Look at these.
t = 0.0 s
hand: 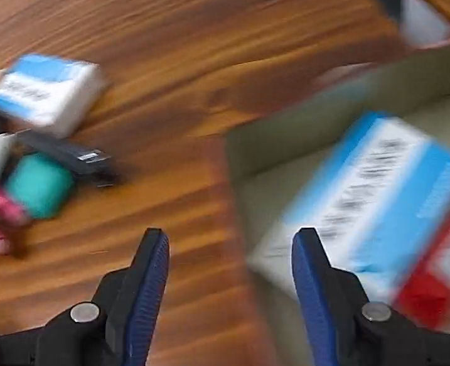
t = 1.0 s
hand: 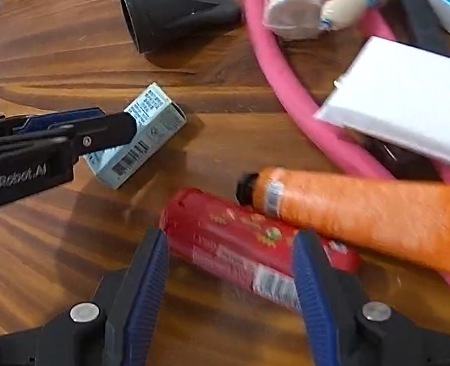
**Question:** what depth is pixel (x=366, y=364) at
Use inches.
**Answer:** roughly 3 inches

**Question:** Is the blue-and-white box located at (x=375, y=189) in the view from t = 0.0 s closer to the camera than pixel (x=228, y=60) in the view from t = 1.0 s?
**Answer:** yep

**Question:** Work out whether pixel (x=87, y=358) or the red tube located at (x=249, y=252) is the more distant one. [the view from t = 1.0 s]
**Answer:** the red tube located at (x=249, y=252)

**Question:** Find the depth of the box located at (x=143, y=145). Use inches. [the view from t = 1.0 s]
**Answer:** roughly 9 inches

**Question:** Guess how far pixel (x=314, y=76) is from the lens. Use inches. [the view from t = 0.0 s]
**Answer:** roughly 10 inches

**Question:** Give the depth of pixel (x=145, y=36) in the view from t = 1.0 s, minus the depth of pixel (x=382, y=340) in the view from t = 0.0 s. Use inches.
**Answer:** 7 inches

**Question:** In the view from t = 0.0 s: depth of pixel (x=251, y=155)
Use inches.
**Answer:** roughly 8 inches

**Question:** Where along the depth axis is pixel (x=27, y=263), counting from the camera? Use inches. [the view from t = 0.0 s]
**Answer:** roughly 10 inches

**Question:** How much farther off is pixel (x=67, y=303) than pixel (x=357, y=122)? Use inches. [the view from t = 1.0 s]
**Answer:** roughly 2 inches

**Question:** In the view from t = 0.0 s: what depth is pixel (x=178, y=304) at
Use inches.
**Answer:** roughly 8 inches

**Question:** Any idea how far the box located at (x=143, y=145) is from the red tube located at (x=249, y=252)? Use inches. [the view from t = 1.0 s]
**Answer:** roughly 4 inches

